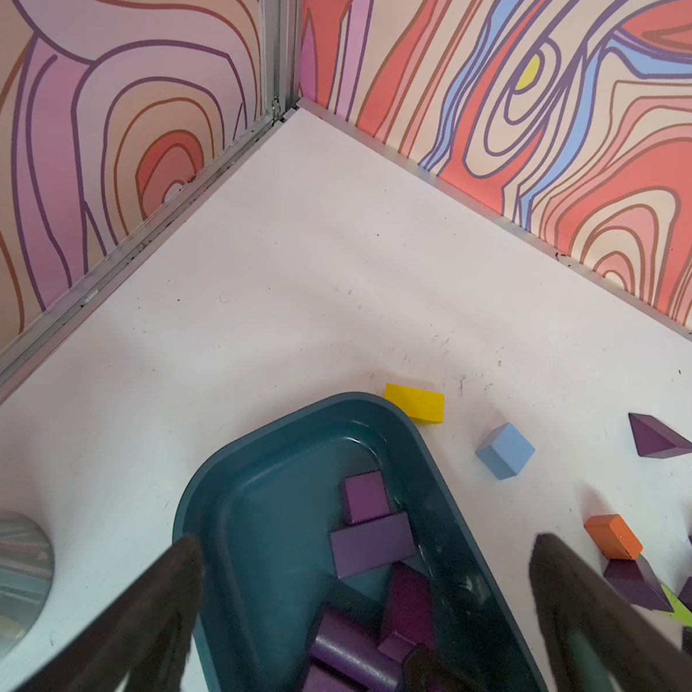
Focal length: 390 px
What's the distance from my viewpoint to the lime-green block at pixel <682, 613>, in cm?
It's roughly 31.1 centimetres from the lens.
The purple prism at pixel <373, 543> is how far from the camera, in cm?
Roughly 28.6 centimetres.
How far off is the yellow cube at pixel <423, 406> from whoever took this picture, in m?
Roughly 0.338 metres.
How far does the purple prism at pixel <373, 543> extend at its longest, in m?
Maybe 0.061 metres.
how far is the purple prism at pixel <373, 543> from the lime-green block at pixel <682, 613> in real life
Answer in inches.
About 10.2 inches, straight-line.
